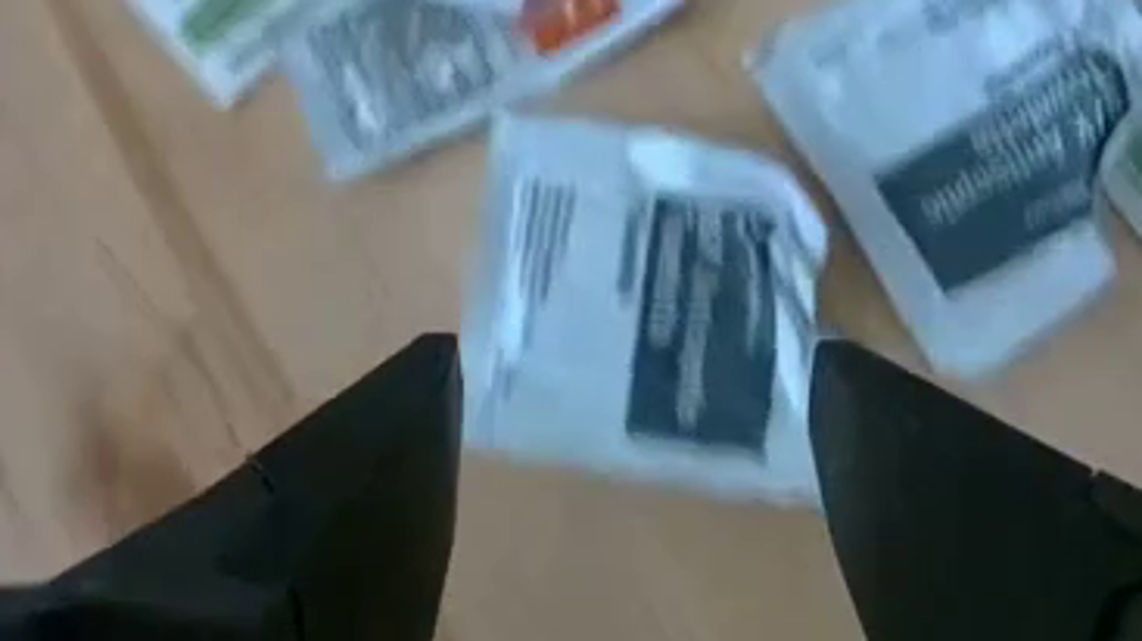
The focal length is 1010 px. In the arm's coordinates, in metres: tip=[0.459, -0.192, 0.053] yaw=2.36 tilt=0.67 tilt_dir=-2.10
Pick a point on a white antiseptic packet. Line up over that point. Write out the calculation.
White antiseptic packet: at (639, 303)
Going straight down, the gripper lands at: (688, 427)
Gap right in the image ≈ -0.006 m
Gap up in the image ≈ 0.018 m
Image right, in the arm's axes = (cos(yaw), sin(yaw)) = (cos(2.36), sin(2.36)) = (-0.710, 0.704)
Image up, in the arm's axes = (-sin(yaw), cos(yaw)) = (-0.704, -0.710)
Move = gap right × image right + gap up × image up = -0.006 × (-0.710, 0.704) + 0.018 × (-0.704, -0.710) = (-0.008, -0.017) m
New position = tip + move = (0.459, -0.192) + (-0.008, -0.017) = (0.451, -0.209) m
Distance to move = √((-0.008)² + (-0.017)²) = 0.019 m
Lined up to begin with (within 0.02 m)? 0.019 < 0.02, so yes
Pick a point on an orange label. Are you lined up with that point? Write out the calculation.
Orange label: at (571, 10)
Going straight down, the gripper lands at: (688, 427)
Gap right in the image ≈ -0.015 m
Gap up in the image ≈ 0.064 m
Image right, in the arm's axes = (cos(yaw), sin(yaw)) = (cos(2.36), sin(2.36)) = (-0.710, 0.704)
Image up, in the arm's axes = (-sin(yaw), cos(yaw)) = (-0.704, -0.710)
Move = gap right × image right + gap up × image up = -0.015 × (-0.710, 0.704) + 0.064 × (-0.704, -0.710) = (-0.034, -0.056) m
New position = tip + move = (0.459, -0.192) + (-0.034, -0.056) = (0.425, -0.248) m
Distance to move = √((-0.034)² + (-0.056)²) = 0.066 m
Lined up (within 0.02 m)? 0.066 ≥ 0.02, so no
